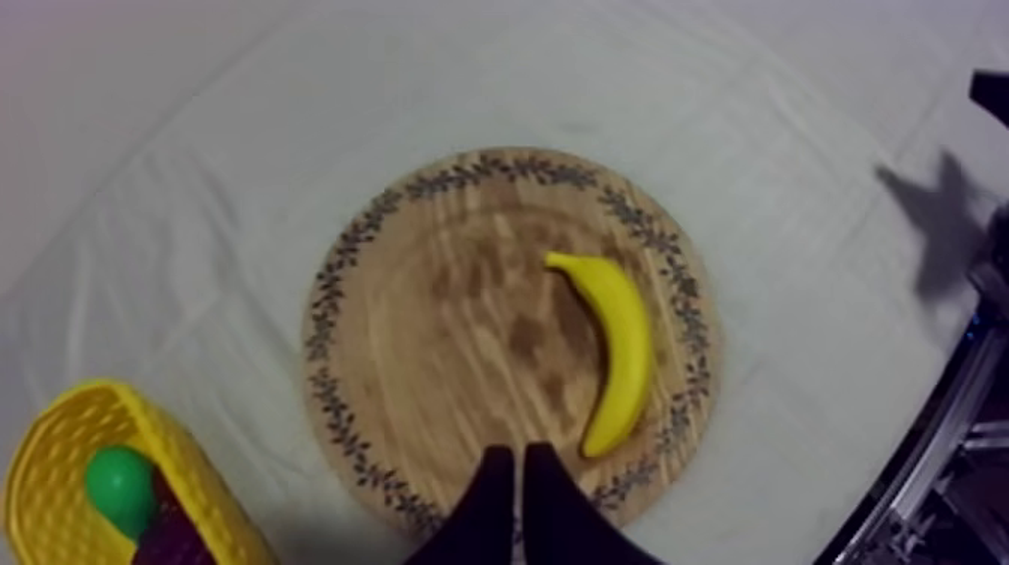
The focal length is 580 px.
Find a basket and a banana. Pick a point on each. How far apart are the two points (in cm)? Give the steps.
Basket: at (62, 453), depth ~ 37.2 cm
Banana: at (616, 349), depth ~ 42.0 cm
Offset in the image plane ~ 46.5 cm
Depth offset = 42.0 - 37.2 = 4.8 cm
Distance = sqrt(offset in the image plane**2 + depth offset**2) = sqrt(46.5**2 + 4.8**2) = 46.7 cm
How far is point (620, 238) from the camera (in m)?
0.464
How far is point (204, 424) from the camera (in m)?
0.456
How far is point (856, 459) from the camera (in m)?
0.394
